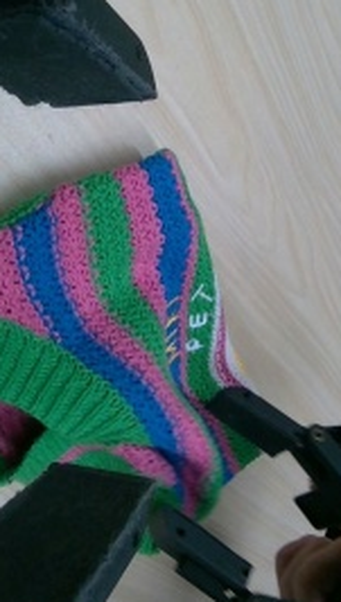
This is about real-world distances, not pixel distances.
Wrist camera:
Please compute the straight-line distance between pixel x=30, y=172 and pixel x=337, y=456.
about 6.9 in
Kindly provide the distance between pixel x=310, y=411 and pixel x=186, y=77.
about 10.6 in
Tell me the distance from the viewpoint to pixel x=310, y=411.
about 15.2 in
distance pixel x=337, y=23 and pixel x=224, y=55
about 4.6 in
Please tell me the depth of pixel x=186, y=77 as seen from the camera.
about 8.5 in
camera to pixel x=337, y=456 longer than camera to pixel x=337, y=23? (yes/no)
no
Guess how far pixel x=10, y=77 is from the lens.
about 3.1 in
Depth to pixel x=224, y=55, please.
about 9.1 in
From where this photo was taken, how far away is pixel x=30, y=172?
about 6.9 in
